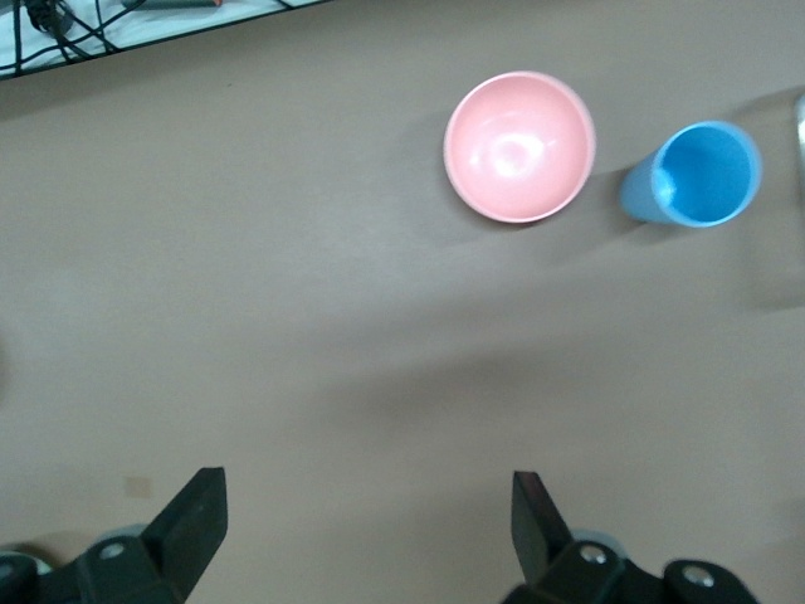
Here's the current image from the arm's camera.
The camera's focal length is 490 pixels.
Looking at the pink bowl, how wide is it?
0.137 m.
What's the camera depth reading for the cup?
0.448 m.
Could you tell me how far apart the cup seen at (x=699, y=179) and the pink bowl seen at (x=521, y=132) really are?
0.171 m.
